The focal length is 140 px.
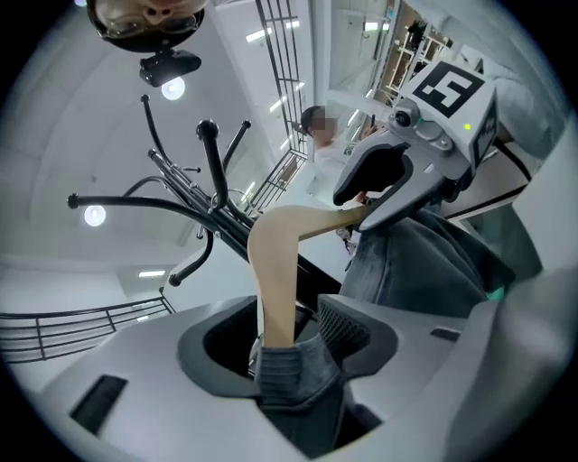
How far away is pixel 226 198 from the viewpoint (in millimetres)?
162

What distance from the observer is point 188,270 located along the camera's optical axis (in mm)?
185

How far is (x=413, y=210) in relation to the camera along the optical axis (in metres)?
0.104

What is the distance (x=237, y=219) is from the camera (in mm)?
186

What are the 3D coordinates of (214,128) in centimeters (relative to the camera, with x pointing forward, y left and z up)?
(10.4, 7.4, 10.0)

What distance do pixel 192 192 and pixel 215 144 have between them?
12.7 centimetres

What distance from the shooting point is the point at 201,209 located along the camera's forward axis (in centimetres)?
19.0

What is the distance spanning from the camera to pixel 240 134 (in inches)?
10.30

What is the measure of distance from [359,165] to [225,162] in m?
0.239

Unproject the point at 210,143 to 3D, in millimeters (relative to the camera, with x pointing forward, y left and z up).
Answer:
(112, 79, 87)

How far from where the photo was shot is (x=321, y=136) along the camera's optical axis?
836 millimetres

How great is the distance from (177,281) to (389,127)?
0.381m

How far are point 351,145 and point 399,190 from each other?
3.308 feet

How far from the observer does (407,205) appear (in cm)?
10.1

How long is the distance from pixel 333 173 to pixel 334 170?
1.25 inches

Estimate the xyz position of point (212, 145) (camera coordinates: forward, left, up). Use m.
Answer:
(0.114, 0.078, 0.086)

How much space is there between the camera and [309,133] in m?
0.852
